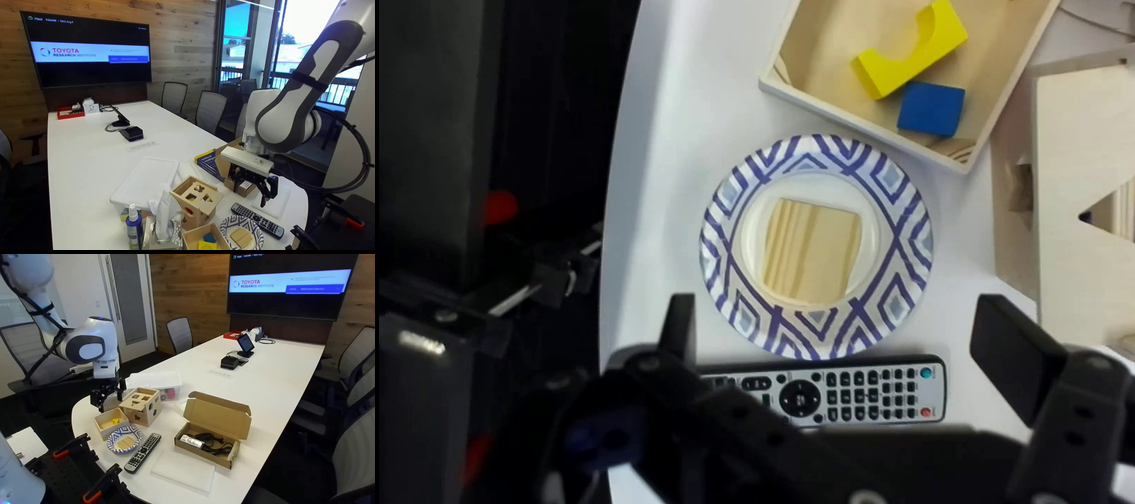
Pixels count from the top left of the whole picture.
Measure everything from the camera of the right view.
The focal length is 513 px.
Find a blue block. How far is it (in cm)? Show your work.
Location: (933, 109)
Endpoints: (900, 103), (961, 115)
Apparent size = √((961 − 900)² + (115 − 103)²) = 62 px
True size ≈ 3.7 cm
Depth = focal length × true size / apparent size = 513 × 3.7 / 62 = 30.6 cm
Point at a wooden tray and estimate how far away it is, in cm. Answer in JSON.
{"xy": [835, 35], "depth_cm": 33.1}
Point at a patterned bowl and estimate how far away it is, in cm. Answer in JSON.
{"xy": [720, 246], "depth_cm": 34.6}
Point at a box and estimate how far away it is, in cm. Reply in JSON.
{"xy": [1069, 280], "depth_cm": 23.5}
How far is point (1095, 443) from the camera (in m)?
0.084
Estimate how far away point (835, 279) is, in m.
0.362
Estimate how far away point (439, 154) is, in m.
0.221
